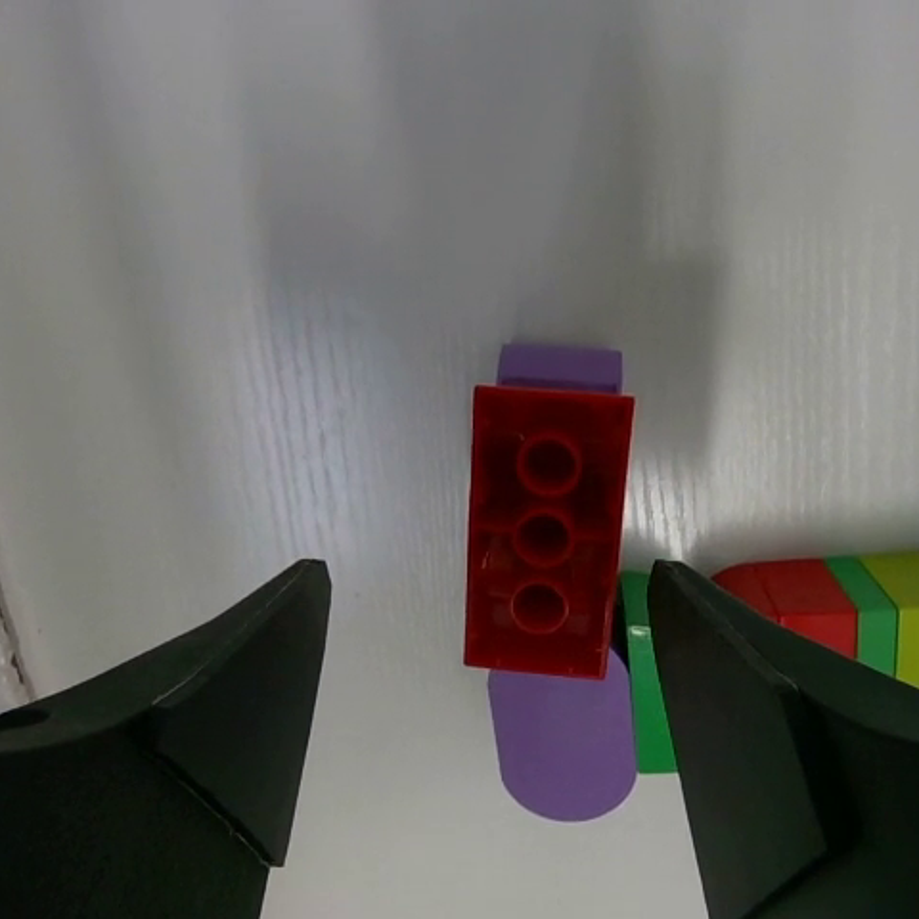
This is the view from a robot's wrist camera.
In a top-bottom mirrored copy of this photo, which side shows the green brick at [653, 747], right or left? Right.
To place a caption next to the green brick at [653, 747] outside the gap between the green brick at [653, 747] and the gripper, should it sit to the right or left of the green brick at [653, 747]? Right.
